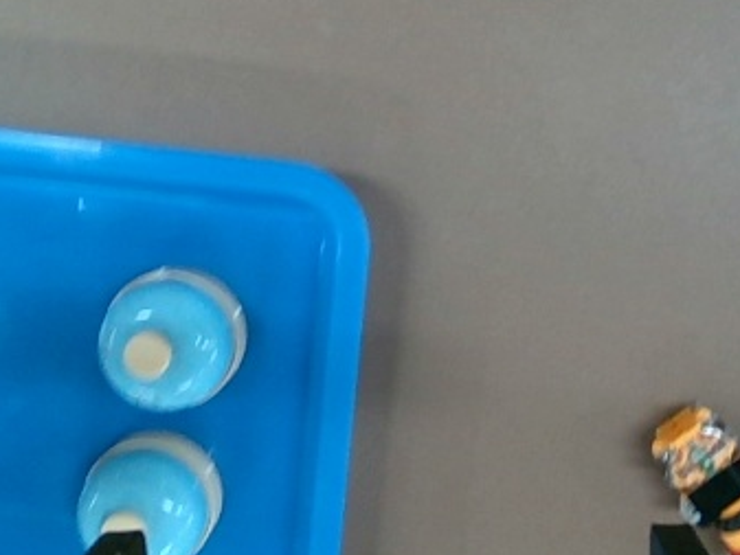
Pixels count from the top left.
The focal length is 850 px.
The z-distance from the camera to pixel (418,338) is 40.5 cm.
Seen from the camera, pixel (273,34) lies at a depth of 38.8 cm.
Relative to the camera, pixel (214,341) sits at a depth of 38.2 cm.
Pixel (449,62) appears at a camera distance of 38.2 cm.
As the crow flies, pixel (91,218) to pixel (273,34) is 12.1 cm.
